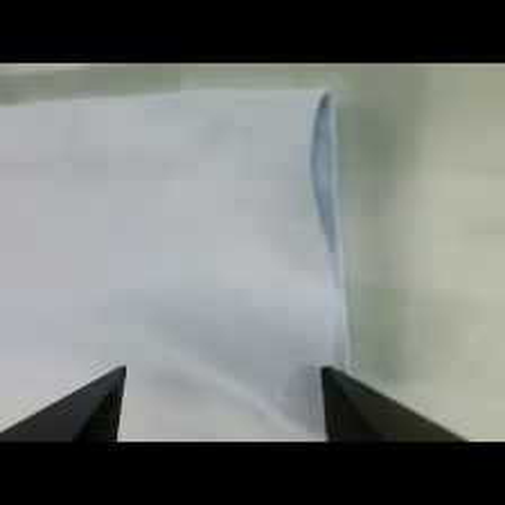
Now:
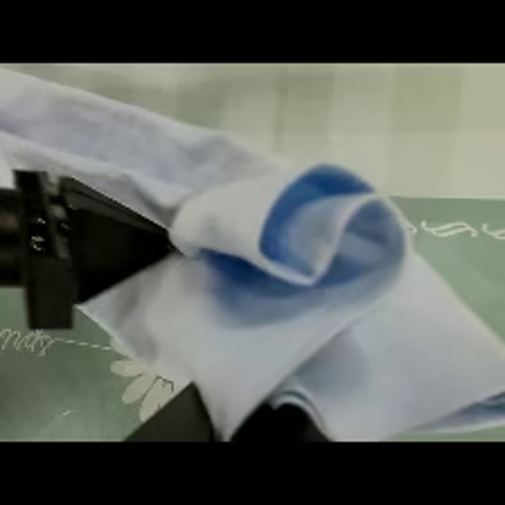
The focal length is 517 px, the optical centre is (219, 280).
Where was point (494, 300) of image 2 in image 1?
out of view
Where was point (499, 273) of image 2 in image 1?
out of view
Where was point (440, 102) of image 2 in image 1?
[368, 337]
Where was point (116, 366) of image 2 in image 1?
out of view
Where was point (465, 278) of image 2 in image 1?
out of view
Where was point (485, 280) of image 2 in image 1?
out of view
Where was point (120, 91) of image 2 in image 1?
out of view
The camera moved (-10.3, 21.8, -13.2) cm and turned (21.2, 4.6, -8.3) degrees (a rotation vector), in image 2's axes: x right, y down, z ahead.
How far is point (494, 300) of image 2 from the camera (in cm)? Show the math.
Same point in image 1: out of view, so can't triangulate
Estimated depth: about 32.4 cm
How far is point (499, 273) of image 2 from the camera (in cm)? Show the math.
Same point in image 1: out of view, so can't triangulate
Estimated depth: about 32.1 cm
